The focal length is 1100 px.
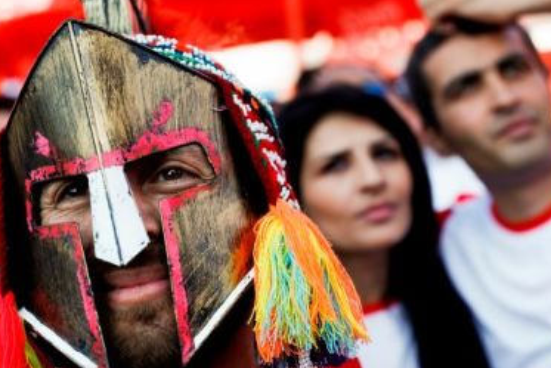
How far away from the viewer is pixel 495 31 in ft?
8.96

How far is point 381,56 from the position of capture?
7.21 m

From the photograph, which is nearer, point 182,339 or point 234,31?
point 182,339

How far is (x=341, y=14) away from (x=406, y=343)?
15.8ft

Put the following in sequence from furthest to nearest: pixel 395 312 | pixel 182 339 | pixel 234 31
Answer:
1. pixel 395 312
2. pixel 234 31
3. pixel 182 339

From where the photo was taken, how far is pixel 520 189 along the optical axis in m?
2.64

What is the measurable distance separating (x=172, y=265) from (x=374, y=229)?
1096 mm

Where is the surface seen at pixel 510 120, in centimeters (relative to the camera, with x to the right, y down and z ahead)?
(56, -15, 262)

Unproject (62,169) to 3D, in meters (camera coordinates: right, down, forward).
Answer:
(-0.31, -0.02, 1.63)

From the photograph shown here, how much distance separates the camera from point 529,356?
8.05ft

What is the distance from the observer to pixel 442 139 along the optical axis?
2.87 m

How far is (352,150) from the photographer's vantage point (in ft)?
8.83

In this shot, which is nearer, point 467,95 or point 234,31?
point 234,31

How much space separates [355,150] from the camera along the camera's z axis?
2.69 meters

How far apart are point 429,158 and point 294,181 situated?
1410mm

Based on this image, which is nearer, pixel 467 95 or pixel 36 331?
pixel 36 331

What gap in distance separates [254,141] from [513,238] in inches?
44.7

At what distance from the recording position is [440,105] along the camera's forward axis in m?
2.77

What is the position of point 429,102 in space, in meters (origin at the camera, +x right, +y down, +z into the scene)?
(0.40, -0.21, 2.83)

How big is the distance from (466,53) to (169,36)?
105cm

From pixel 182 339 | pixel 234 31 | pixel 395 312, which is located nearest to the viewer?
pixel 182 339

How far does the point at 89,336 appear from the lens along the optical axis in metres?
1.59

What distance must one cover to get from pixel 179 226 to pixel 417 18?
5.58 metres
